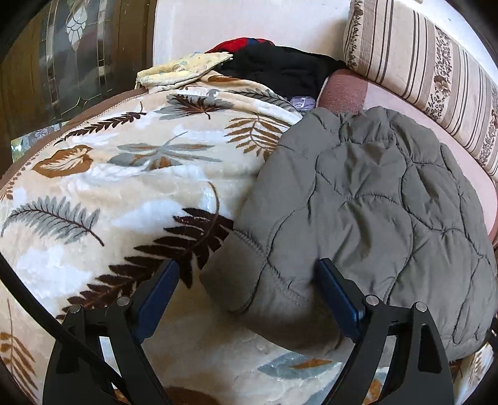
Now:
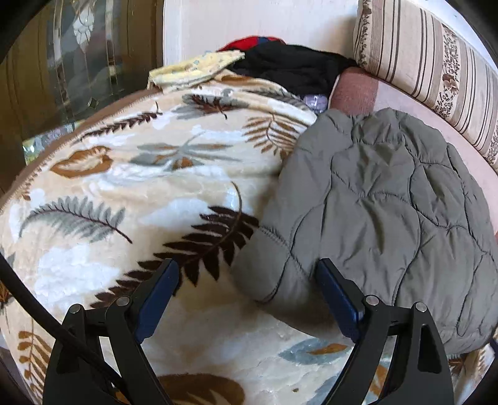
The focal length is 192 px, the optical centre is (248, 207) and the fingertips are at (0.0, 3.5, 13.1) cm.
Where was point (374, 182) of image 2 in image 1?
[362, 183]
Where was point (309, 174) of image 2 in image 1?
[292, 175]
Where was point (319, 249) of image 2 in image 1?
[300, 255]
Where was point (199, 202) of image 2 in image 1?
[173, 203]
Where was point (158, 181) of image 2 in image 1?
[133, 181]
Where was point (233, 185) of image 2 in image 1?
[211, 186]
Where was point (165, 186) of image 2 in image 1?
[139, 186]
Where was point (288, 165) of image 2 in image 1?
[268, 165]
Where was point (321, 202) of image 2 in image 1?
[303, 204]
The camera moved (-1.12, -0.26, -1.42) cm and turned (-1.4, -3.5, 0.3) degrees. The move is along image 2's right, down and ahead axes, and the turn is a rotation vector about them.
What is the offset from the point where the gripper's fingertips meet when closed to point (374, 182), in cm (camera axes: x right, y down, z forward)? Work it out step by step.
Same point in image 1: (362, 183)
Lens distortion: too large to triangulate
Depth by eye ≈ 14.9 cm
Right of the camera ≈ 11.8 cm
Down from the camera ≈ -2.4 cm
Offset = (right, down, depth) − fingertips = (11.8, -2.4, 14.9) − (0.0, 3.5, 13.1) = (11.8, -5.9, 1.8) cm
Is that point where the fingertips would close? no
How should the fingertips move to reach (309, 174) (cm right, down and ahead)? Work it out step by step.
Same point in image 1: (292, 175)
Lens distortion: small
With the camera's turn undone = (292, 175) rotated by (1.4, 3.5, -0.3) degrees = (305, 169)
Disparity in y = 169 − 174 = -5 px, too small to triangulate
Depth by eye ≈ 15.6 cm
Right of the camera ≈ 5.3 cm
Down from the camera ≈ -2.8 cm
Offset = (right, down, depth) − fingertips = (5.3, -2.8, 15.6) − (0.0, 3.5, 13.1) = (5.3, -6.3, 2.5) cm
Is that point where the fingertips would close? no
